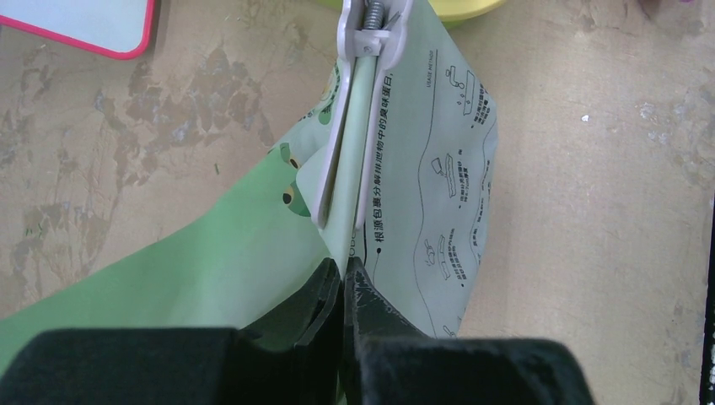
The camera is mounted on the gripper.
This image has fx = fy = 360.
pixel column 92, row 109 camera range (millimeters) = 370
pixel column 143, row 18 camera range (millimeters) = 335
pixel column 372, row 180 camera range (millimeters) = 141
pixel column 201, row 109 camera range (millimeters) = 350
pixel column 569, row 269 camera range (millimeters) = 287
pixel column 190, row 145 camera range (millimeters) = 349
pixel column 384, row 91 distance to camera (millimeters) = 144
